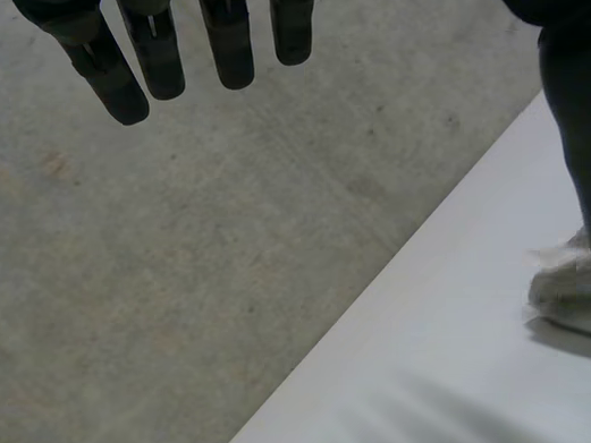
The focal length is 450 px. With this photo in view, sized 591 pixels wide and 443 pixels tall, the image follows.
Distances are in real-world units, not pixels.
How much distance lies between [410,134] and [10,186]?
0.55m

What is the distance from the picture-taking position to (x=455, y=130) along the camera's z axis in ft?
2.29

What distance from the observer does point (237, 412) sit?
58.9 centimetres

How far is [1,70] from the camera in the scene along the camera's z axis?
56.4 cm

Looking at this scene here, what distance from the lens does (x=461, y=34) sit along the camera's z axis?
0.71m

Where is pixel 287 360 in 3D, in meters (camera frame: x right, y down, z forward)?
(-0.011, 0.193, 0.609)

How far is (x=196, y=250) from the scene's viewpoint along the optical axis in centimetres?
59.6

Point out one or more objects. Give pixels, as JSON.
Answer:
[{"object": "towel", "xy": [576, 291]}]

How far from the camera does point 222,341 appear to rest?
59.3cm

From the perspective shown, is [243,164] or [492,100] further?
[492,100]

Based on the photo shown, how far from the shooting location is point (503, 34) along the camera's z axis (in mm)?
734

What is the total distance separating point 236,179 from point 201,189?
0.05 meters

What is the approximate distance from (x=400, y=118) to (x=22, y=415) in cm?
64.6

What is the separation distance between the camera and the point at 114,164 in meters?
0.58

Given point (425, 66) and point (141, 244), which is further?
point (425, 66)

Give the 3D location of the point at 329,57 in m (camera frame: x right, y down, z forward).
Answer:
(0.050, -0.243, 0.662)

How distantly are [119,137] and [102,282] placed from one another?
0.621 ft
